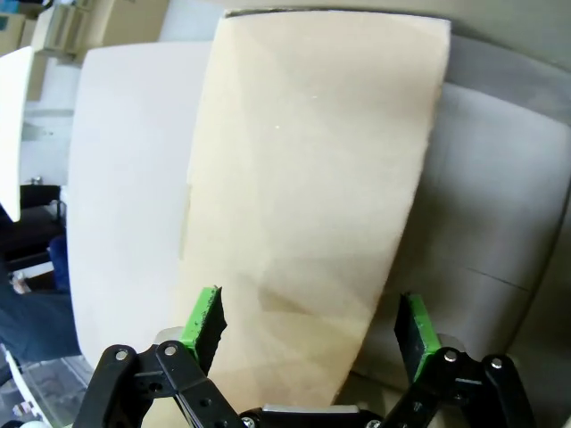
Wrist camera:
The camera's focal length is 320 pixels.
Check which of the point at x=47, y=385 and the tan cardboard panel at x=313, y=178 is farther from the camera.

the point at x=47, y=385

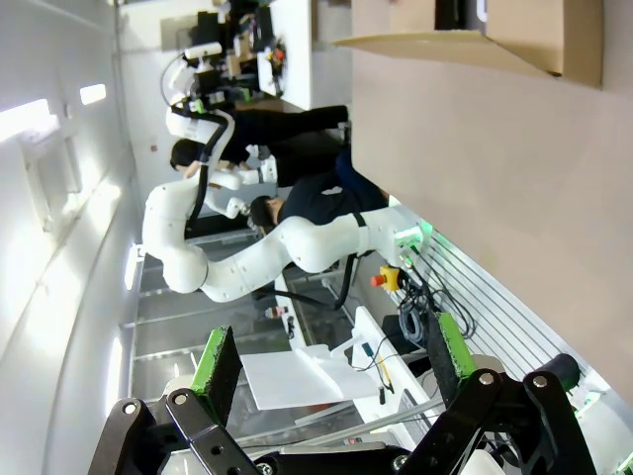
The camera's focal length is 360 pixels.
Check which of the point at x=553, y=126 and the box at x=534, y=30 is farther from the camera.

the point at x=553, y=126

